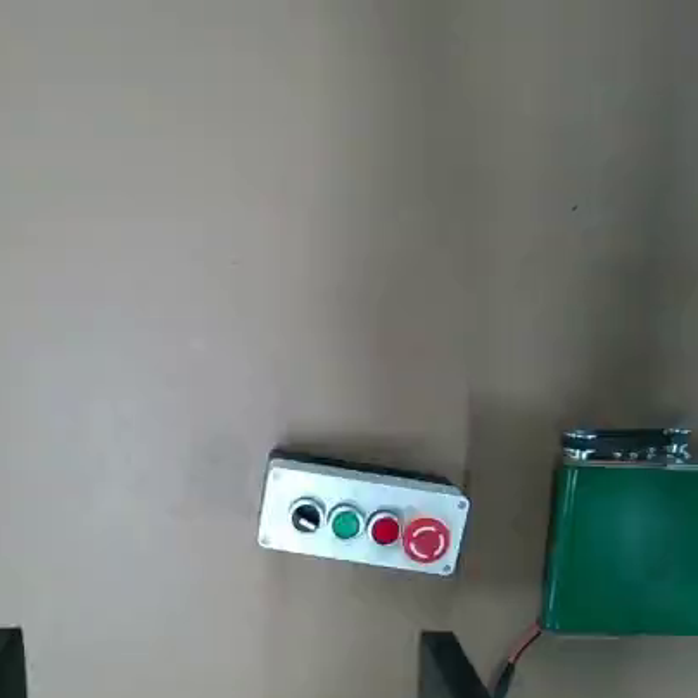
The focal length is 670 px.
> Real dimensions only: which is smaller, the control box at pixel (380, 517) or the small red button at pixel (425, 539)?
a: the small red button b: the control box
a
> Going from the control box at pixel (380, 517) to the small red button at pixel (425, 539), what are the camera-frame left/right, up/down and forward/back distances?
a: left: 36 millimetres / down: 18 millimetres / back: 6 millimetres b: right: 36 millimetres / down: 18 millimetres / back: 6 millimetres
b
